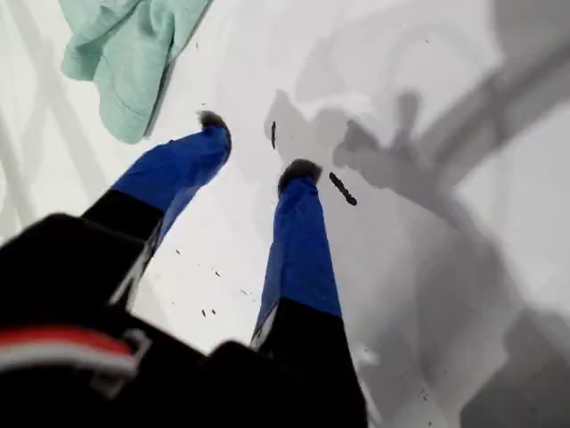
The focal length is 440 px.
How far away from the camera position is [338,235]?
192 mm
